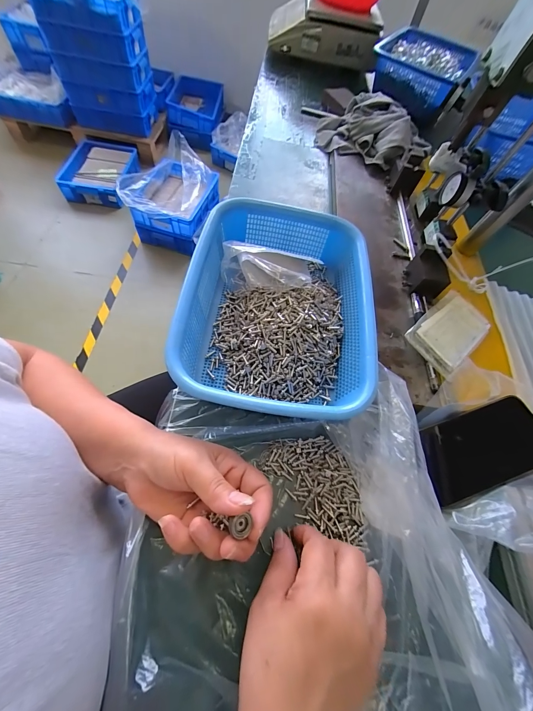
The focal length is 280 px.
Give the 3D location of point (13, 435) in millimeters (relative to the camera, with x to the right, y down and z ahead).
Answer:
(-177, 56, 194)

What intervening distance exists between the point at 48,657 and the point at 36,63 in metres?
2.90

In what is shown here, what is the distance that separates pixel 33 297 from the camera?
1221 mm

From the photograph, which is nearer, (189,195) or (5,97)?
(189,195)

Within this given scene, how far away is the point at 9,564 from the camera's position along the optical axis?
15.4 centimetres

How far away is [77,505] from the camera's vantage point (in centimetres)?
21.5

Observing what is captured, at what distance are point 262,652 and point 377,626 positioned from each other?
0.287 ft

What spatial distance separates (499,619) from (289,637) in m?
0.15

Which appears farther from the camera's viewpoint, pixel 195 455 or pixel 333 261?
pixel 333 261

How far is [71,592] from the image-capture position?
17.7cm

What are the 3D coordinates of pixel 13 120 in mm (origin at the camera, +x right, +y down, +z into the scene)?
(-1581, -1471, 1735)

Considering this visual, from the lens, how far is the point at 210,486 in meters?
0.21

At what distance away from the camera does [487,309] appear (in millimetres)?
405

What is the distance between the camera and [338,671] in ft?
0.55

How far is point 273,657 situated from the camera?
0.17 metres

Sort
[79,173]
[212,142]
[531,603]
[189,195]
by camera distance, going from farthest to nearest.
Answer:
[212,142], [79,173], [189,195], [531,603]

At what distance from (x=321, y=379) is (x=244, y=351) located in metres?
0.10

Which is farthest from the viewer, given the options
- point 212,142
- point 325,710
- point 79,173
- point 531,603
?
point 212,142

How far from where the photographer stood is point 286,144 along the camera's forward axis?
58.6 centimetres

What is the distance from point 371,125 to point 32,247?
158.0 cm

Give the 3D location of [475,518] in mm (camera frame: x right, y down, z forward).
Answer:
(203, 158, 270)

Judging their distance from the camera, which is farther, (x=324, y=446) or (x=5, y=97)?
(x=5, y=97)

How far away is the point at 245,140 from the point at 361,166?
244 millimetres
